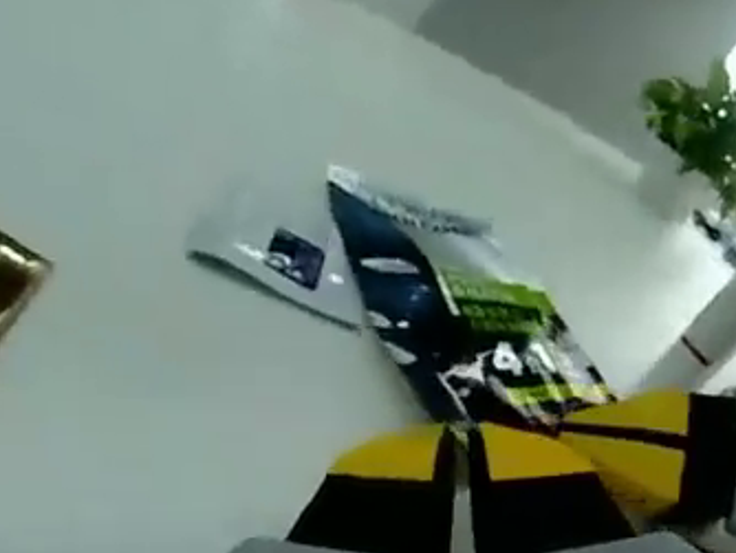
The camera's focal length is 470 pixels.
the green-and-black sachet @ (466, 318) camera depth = 0.186 m
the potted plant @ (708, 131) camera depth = 0.736 m
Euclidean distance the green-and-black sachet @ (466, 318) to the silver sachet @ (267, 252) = 0.082 m
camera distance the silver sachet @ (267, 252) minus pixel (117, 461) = 0.080 m
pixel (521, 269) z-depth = 0.255 m
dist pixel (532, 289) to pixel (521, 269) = 0.029 m
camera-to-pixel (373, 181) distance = 0.252 m
